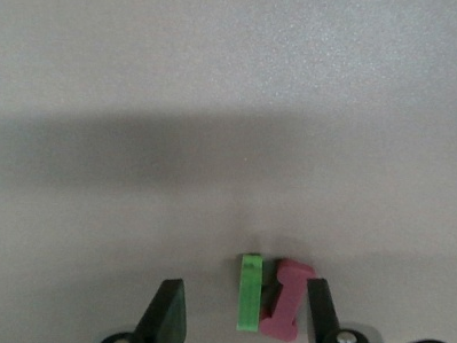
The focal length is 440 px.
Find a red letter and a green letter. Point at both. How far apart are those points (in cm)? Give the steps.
Red letter: at (285, 299), depth ≈ 18.0 cm
Green letter: at (251, 294), depth ≈ 16.9 cm
Offset across the image ≈ 1.5 cm
Depth offset = 18.0 − 16.9 = 1.1 cm
Straight-line distance = √(offset across the image² + depth offset²) = √(1.5² + 1.1²) = 1.9 cm
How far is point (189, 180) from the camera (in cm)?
18.1
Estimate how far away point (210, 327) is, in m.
0.188
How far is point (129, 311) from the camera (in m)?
0.186
